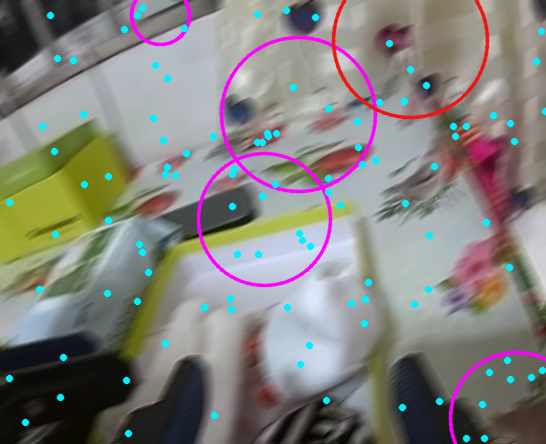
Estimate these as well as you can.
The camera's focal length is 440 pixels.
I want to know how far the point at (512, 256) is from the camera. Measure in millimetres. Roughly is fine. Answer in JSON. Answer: {"value_mm": 218}
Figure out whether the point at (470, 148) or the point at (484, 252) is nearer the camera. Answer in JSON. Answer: {"value": "point at (484, 252)"}
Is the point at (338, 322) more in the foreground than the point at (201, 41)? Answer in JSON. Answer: {"value": true}
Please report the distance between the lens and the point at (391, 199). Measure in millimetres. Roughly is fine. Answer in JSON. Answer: {"value_mm": 370}
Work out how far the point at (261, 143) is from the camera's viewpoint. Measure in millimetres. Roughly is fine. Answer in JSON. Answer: {"value_mm": 619}
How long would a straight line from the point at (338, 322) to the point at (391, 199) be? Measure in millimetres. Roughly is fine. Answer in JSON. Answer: {"value_mm": 219}
